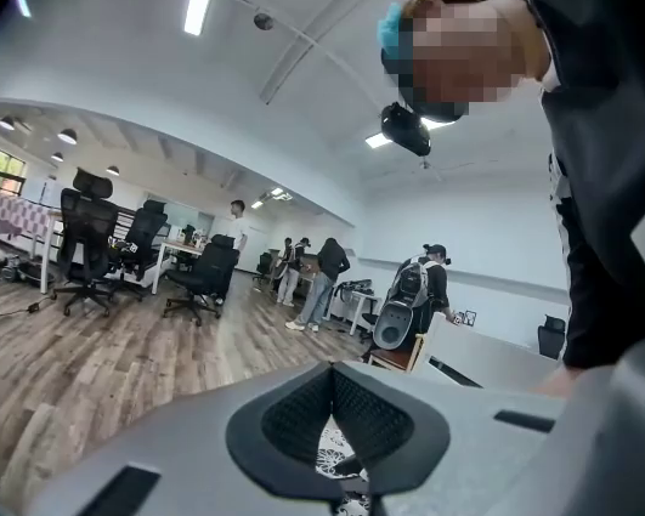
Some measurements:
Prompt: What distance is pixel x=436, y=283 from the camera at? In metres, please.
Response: It's 1.472 metres away.

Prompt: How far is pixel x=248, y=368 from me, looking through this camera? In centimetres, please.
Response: The camera is 125.1 centimetres from pixel x=248, y=368.

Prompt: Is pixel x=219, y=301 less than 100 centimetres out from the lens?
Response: No

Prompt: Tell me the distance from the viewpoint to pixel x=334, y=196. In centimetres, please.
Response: Looks like 365.4 centimetres.

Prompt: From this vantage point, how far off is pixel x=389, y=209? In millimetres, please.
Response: Roughly 3615 millimetres.

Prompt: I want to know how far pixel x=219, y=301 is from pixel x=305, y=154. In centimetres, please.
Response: Best guess: 294.4 centimetres.

